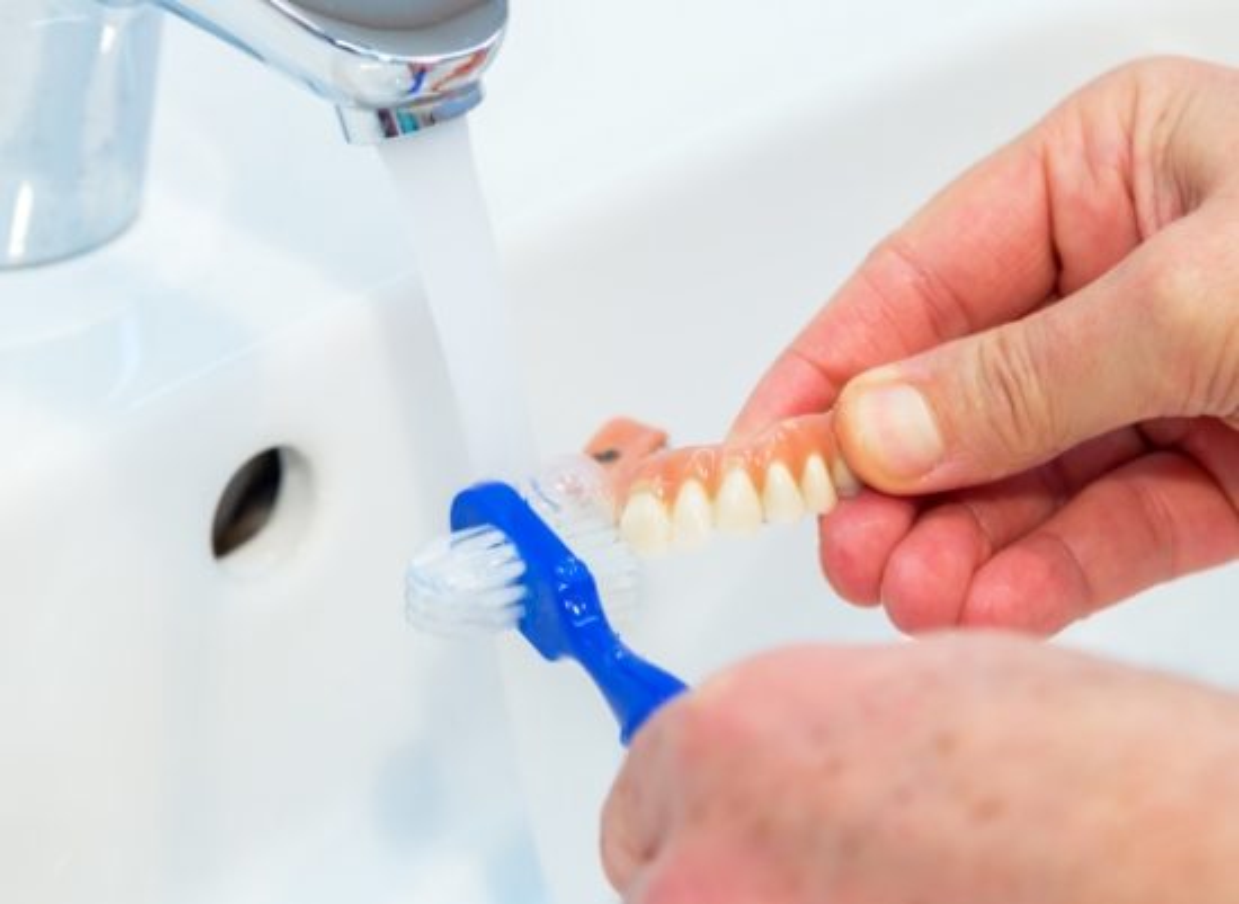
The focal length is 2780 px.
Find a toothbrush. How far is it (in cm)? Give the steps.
Position in the image: (541, 582)
Endpoints: (451, 506), (674, 695)
Apparent size = √((674 - 451)² + (695 - 506)²) = 292 px
Physical size ≈ 5.5 cm
Distance = focal length · physical size / apparent size = 2780 · 5.5 / 292 = 52.4 cm
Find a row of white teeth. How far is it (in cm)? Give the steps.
Position in the image: (731, 506)
Endpoints: (620, 530), (854, 479)
Apparent size = √((854 - 620)² + (530 - 479)²) = 239 px
Physical size ≈ 4.5 cm
Distance = focal length · physical size / apparent size = 2780 · 4.5 / 239 = 52.3 cm
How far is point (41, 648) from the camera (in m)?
0.53
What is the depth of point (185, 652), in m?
0.56
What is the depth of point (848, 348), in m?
0.58
